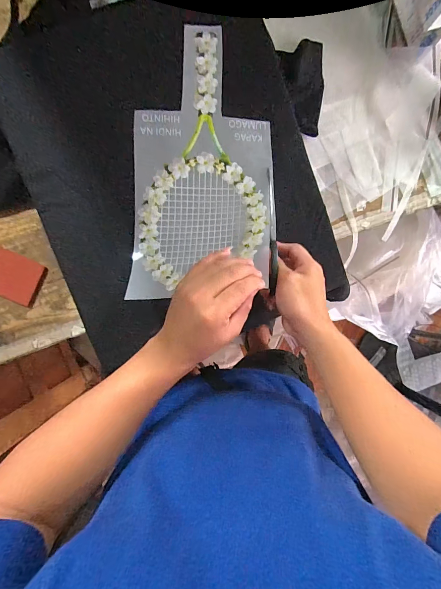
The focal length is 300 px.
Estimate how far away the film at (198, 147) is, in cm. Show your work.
Edge pixels: (186, 25), (186, 273)
True size ≈ 32.6 cm
Apparent size = 273 - 25 = 248 px
Distance from the camera = focal length * true size / apparent size = 300 * 32.6 / 248 = 39.4 cm
